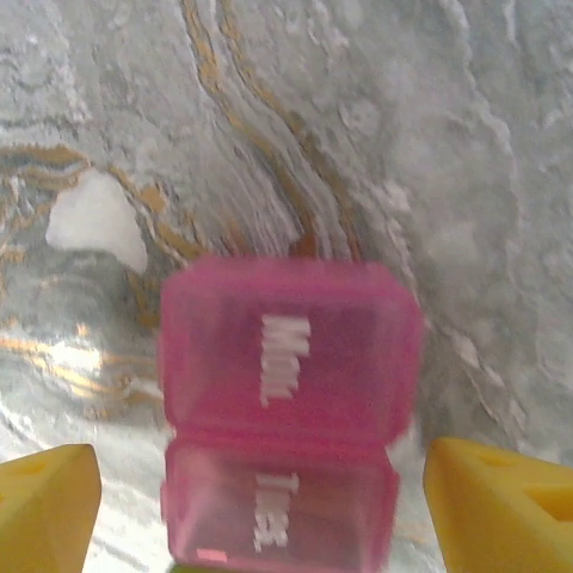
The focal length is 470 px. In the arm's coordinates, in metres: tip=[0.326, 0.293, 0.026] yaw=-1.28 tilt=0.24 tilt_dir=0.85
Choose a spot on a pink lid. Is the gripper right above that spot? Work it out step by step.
Pink lid: at (253, 506)
Spot straight below the gripper: (262, 463)
Offset right in the picture ≈ 0.000 m
Offset up in the picture ≈ 0.001 m
Picture right, in the arm's axes = (cos(yaw), sin(yaw)) = (cos(-1.28), sin(-1.28)) = (0.287, -0.958)
Picture up, in the arm's axes = (-sin(yaw), cos(yaw)) = (0.958, 0.287)
Move = offset right × picture right + offset up × picture up = 0.000 × (0.287, -0.958) + 0.001 × (0.958, 0.287) = (0.001, 0.000) m
Goal = tip + move = (0.326, 0.293) + (0.001, 0.000) = (0.327, 0.293) m
Distance to move = √(0.001² + 0.000²) = 0.001 m
Lined up (within 0.02 m)? 0.001 < 0.02, so yes
